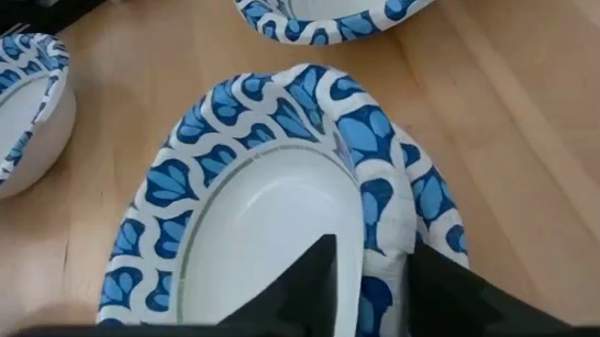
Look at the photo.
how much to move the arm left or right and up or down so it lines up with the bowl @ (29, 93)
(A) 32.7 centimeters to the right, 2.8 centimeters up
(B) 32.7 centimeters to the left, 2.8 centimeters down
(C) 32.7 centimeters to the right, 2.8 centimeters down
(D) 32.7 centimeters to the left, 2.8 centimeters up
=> D
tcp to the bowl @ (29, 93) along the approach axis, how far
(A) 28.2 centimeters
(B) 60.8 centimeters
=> A
